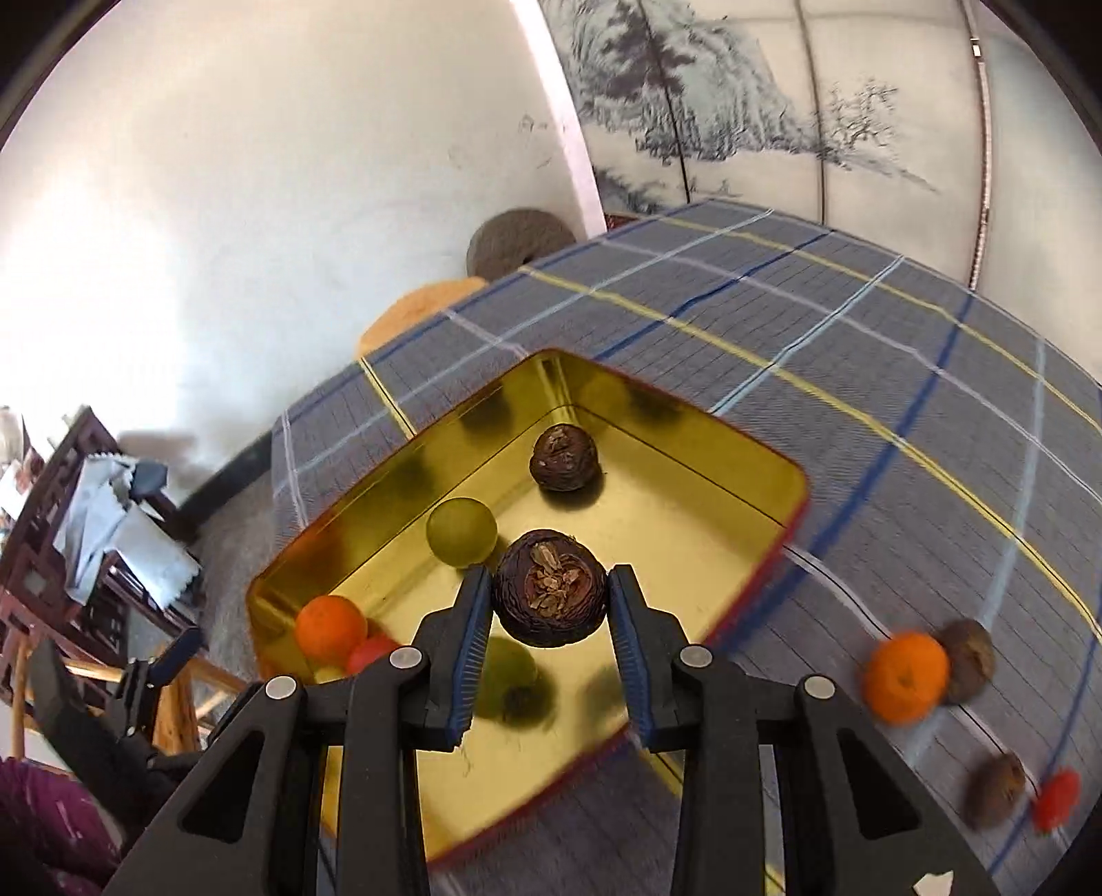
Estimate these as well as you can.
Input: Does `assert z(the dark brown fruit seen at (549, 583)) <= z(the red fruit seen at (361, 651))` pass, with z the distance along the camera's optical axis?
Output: Yes.
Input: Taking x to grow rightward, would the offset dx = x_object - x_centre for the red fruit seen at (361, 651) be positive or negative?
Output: Negative.
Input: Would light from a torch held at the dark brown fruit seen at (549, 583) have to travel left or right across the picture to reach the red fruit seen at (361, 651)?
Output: Left.
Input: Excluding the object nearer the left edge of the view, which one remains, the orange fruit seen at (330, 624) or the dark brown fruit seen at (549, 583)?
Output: The dark brown fruit.
